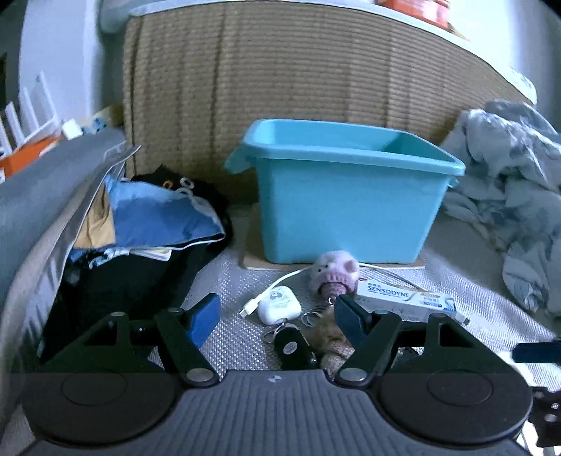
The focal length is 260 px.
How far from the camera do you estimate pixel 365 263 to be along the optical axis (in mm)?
335

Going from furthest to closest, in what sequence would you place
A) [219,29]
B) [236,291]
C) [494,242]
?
[219,29]
[494,242]
[236,291]

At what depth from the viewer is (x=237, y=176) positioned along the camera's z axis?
49.1 cm

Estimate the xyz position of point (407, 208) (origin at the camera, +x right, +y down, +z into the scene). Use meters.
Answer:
(0.153, -0.031, 0.279)

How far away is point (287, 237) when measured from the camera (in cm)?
30.6

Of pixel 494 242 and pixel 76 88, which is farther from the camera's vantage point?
pixel 76 88

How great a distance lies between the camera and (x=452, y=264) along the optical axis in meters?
0.331

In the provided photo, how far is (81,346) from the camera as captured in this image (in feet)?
0.203

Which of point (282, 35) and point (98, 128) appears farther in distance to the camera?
point (98, 128)

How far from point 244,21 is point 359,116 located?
0.293m

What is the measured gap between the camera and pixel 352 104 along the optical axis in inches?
17.80

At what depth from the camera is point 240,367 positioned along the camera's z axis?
20.7 centimetres

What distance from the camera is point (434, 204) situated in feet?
0.901

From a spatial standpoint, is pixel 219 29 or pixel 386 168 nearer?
pixel 386 168

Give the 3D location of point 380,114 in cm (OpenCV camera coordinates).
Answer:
(21.0, -24.4, 46.1)

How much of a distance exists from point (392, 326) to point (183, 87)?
496 mm

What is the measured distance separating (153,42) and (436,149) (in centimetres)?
52.0

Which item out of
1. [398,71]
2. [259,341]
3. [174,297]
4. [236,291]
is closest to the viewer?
[259,341]

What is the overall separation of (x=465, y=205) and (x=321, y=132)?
11.49 inches

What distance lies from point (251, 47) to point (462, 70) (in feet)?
1.643

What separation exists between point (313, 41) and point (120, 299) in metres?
0.515

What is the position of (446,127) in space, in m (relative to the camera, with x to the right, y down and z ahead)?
(0.393, -0.249, 0.478)

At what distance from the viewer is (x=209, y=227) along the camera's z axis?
0.335 metres
